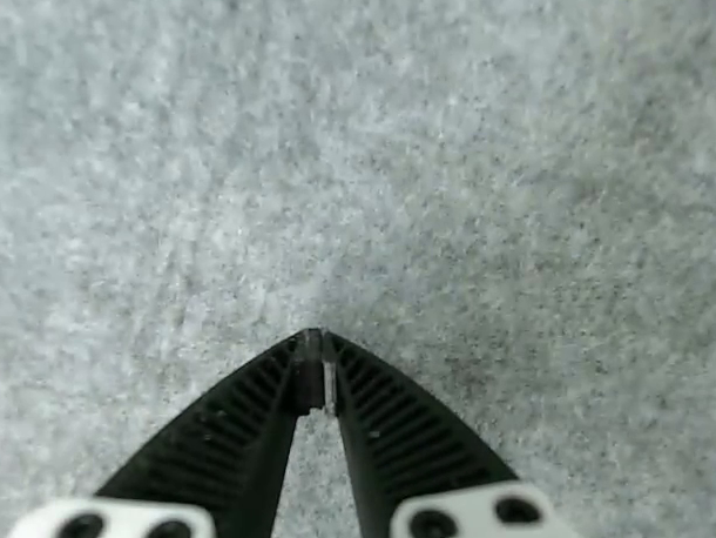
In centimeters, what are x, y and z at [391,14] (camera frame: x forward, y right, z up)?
(11.1, 0.7, 5.3)

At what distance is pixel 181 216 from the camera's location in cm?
12.2

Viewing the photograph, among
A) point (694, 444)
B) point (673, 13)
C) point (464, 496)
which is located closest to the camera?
point (464, 496)

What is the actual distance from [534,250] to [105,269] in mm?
101

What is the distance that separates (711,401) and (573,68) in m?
0.088

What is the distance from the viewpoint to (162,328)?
0.424ft

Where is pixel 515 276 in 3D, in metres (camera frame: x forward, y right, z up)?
(0.126, 0.037, -0.002)

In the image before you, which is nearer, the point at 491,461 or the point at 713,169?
the point at 491,461

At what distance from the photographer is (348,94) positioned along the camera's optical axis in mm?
115

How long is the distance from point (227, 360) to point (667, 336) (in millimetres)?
106

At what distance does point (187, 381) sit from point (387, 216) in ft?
0.212

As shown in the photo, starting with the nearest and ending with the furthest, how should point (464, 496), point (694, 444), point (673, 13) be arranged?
point (464, 496), point (673, 13), point (694, 444)

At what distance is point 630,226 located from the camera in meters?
0.123

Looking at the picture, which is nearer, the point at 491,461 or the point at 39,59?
the point at 491,461

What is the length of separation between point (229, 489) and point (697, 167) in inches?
4.56

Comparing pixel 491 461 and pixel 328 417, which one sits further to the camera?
pixel 328 417

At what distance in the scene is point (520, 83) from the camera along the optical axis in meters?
0.115

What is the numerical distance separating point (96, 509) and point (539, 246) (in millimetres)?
100

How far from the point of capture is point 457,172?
0.120 m

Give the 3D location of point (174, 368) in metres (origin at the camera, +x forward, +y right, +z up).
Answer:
(0.132, -0.046, -0.025)

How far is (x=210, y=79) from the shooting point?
0.114m

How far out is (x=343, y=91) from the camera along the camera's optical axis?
115 mm

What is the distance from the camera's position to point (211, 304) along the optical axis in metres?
0.128
